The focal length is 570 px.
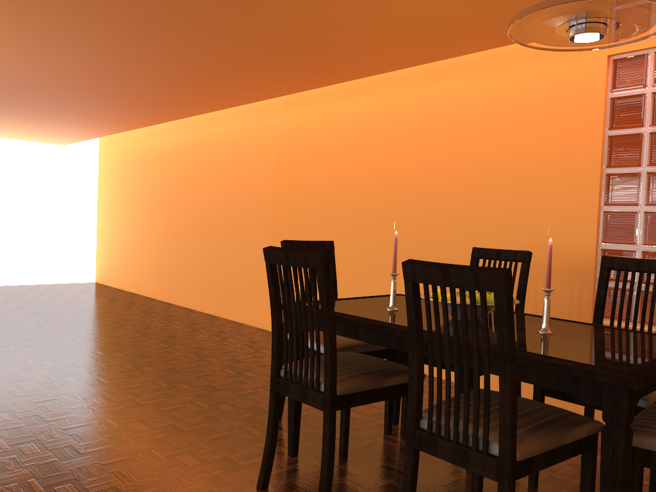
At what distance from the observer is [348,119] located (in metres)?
3.91

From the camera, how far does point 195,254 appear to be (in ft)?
17.9

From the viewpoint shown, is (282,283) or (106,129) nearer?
(282,283)

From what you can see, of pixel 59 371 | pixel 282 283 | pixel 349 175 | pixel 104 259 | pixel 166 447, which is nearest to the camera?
pixel 282 283

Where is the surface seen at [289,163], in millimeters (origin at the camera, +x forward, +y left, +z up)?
(4396, 300, 642)

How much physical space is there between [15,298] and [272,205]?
308 centimetres

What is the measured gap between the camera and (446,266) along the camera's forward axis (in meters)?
1.28

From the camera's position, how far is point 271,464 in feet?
6.14

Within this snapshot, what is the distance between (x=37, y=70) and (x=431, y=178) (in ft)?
7.95

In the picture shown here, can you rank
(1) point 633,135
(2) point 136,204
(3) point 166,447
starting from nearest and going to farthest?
(3) point 166,447, (1) point 633,135, (2) point 136,204

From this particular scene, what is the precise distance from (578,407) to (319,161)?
2.34 m

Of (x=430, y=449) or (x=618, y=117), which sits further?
(x=618, y=117)

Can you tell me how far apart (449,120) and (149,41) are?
1.68 m

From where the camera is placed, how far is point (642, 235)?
8.32 ft

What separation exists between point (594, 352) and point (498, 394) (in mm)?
289

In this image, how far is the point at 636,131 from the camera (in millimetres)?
2569

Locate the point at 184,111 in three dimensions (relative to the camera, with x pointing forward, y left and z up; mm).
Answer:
(4471, 1127, 1056)

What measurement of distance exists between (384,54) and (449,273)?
1.79 meters

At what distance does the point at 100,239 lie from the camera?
7.25 meters

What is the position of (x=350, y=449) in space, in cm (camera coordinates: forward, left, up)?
(223, -9, -80)

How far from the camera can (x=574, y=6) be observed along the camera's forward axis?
148cm

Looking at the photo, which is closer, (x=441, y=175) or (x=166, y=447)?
(x=166, y=447)

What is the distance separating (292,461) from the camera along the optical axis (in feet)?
6.86
